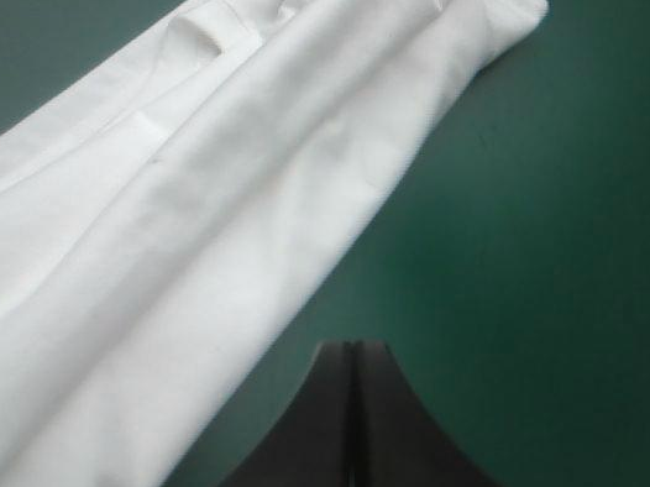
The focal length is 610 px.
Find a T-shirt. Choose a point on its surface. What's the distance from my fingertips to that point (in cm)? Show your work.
Where the fingertips would meet: pixel (358, 384), depth ≈ 12.0 cm
T-shirt: pixel (208, 207), depth ≈ 27.8 cm
Forward = object depth - fingertip depth = 27.8 - 12.0 = 15.8 cm
Right of the fingertips ≈ -6.6 cm
Down from the fingertips ≈ -3.9 cm
Distance = sqrt(forward^2 + right^2 + down^2) = sqrt(15.8^2 + (-6.6)^2 + (-3.9)^2) = 17.6 cm
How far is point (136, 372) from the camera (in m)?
0.245
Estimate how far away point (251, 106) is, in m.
0.289
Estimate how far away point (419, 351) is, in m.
0.297
